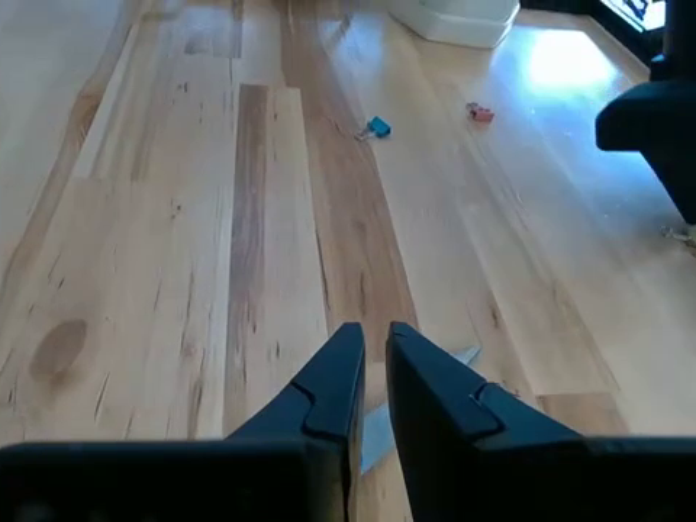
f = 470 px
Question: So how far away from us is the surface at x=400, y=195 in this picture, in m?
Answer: about 0.285 m

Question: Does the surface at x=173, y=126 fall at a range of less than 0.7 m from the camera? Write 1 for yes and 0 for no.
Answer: 1

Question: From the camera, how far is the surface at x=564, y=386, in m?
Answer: about 0.212 m

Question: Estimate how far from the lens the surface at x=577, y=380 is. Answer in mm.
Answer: about 216 mm

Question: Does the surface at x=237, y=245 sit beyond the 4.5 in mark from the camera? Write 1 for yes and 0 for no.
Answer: 1

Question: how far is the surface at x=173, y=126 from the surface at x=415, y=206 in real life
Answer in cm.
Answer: about 15.9 cm

